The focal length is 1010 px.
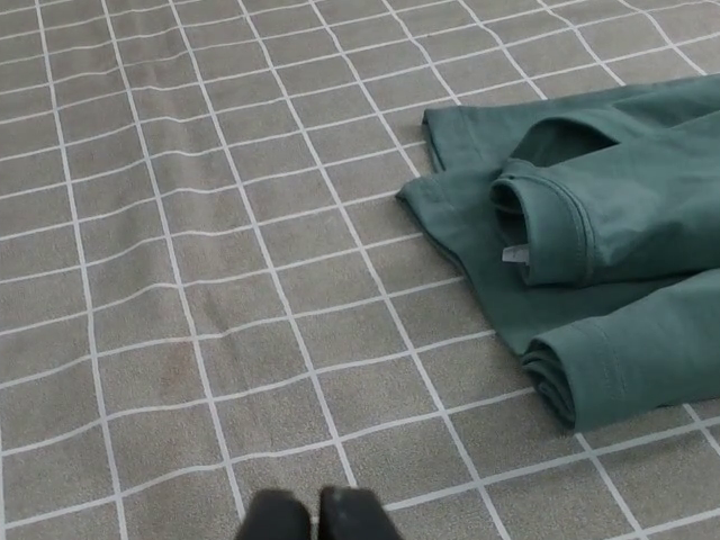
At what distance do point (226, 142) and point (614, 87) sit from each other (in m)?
0.23

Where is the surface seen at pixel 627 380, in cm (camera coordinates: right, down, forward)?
(10.3, 4.3, 40.0)

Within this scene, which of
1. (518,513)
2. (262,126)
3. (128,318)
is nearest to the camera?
(518,513)

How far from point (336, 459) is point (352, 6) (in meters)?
0.38

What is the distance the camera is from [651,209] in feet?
1.53

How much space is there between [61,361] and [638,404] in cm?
25.2

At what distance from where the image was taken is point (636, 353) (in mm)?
401

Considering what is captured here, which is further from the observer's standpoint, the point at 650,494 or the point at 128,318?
the point at 128,318

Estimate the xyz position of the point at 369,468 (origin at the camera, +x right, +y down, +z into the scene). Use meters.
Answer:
(0.004, 0.081, 0.410)

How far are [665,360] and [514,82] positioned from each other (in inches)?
10.05

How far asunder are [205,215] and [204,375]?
4.51 inches

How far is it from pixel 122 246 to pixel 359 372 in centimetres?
15.4

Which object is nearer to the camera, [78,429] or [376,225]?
[78,429]

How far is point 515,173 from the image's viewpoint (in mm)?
511

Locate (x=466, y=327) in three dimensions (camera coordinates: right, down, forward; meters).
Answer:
(0.048, 0.026, 0.465)

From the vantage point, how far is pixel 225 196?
55.0 centimetres

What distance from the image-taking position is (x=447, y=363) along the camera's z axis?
0.45 m

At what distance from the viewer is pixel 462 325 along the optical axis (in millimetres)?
466

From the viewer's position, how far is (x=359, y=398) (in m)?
0.44

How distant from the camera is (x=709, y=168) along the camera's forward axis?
49.7cm

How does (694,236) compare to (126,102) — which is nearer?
(694,236)

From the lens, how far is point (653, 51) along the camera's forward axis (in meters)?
0.63

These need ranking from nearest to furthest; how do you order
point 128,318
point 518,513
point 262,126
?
point 518,513 → point 128,318 → point 262,126
